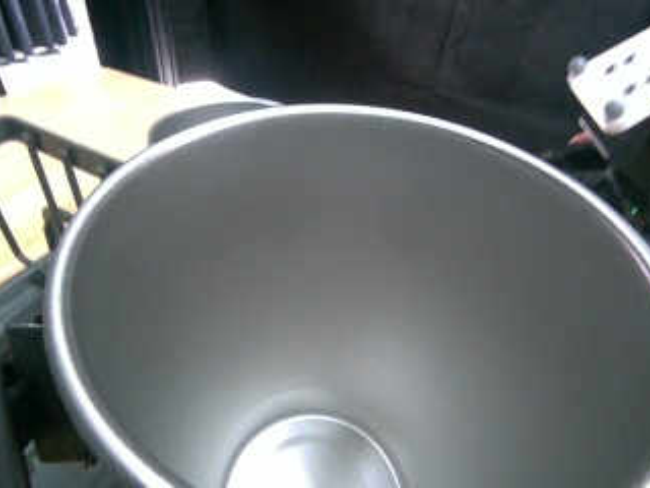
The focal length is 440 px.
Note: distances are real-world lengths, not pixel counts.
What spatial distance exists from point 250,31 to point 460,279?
1.376 metres

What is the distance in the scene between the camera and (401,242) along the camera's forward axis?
0.099m

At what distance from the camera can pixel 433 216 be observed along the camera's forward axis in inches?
3.70

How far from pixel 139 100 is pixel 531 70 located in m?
0.887

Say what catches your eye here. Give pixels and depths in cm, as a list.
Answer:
- brushed-steel cup (374, 306): 10.5 cm

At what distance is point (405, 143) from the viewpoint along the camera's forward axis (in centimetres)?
9.0

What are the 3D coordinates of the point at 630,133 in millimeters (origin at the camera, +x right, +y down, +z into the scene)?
(121, -44, 182)

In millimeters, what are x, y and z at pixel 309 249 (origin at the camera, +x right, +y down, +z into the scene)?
(-4, 1, 100)

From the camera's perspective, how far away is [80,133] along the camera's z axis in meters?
0.351

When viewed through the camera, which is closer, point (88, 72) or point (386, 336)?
point (386, 336)

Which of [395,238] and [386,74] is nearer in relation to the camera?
[395,238]

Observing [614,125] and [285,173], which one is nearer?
[285,173]

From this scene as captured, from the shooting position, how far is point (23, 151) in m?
0.324

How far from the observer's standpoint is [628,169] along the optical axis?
190 mm

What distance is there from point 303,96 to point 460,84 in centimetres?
46.2

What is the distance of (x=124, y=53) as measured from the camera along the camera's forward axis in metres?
1.218

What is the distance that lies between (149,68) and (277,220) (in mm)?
1393

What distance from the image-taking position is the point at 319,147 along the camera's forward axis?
9.1 cm
